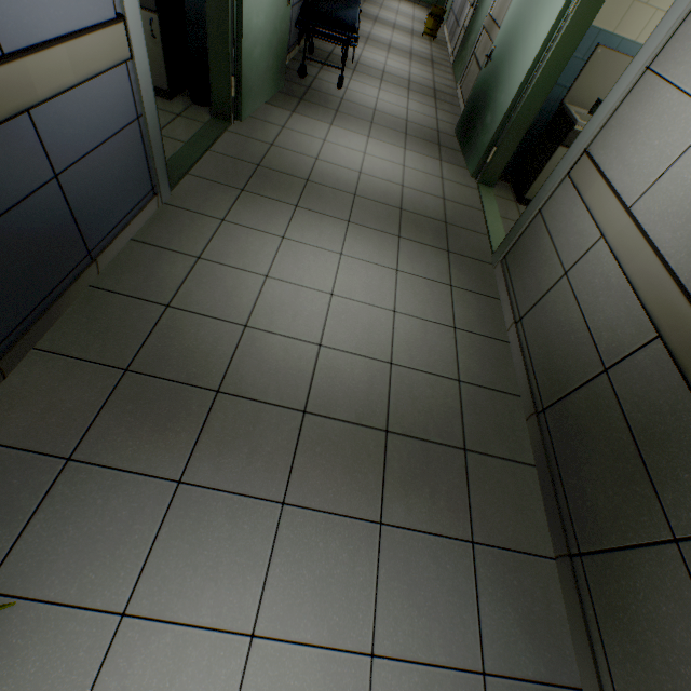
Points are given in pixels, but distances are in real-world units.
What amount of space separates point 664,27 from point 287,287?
2.75 metres

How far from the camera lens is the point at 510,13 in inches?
164

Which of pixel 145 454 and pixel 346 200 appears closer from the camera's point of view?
pixel 145 454

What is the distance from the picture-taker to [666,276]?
1.61 metres

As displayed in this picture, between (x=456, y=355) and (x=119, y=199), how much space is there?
254 cm

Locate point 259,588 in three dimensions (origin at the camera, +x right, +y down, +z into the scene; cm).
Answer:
(-37, 104, 147)

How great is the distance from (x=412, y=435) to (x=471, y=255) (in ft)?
6.96

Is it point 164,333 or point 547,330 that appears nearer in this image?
point 164,333

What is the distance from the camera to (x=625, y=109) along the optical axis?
2.20 meters

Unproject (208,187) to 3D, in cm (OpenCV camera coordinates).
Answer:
(-120, -139, 304)

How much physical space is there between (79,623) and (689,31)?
4006mm

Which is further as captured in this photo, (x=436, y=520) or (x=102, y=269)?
(x=102, y=269)

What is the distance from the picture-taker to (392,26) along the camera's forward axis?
8.91 meters

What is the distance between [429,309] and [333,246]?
98cm

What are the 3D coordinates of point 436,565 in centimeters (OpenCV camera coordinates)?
(45, 107, 169)

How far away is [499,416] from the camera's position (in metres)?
2.32

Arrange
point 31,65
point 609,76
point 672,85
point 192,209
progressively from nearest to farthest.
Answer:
point 31,65 < point 672,85 < point 192,209 < point 609,76

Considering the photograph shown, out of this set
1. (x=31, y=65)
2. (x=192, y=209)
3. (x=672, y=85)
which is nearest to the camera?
(x=31, y=65)

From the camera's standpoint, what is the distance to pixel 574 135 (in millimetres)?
3670

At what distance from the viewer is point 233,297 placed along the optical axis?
238 centimetres

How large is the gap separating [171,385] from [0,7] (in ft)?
5.40

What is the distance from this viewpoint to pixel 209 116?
3.81 metres

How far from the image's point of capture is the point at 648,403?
1.59 metres
